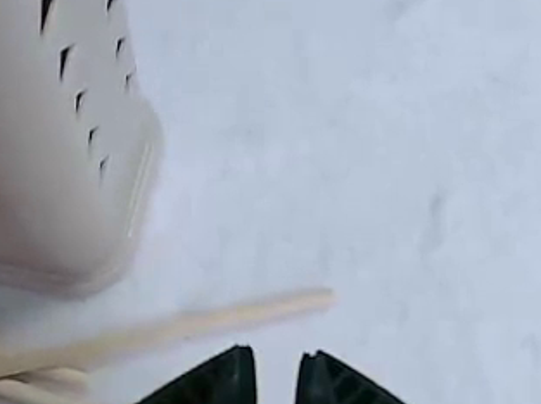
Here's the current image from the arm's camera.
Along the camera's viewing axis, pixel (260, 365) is 24 centimeters out.
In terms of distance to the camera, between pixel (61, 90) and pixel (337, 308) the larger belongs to pixel (337, 308).
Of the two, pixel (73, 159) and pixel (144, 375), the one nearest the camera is pixel (73, 159).
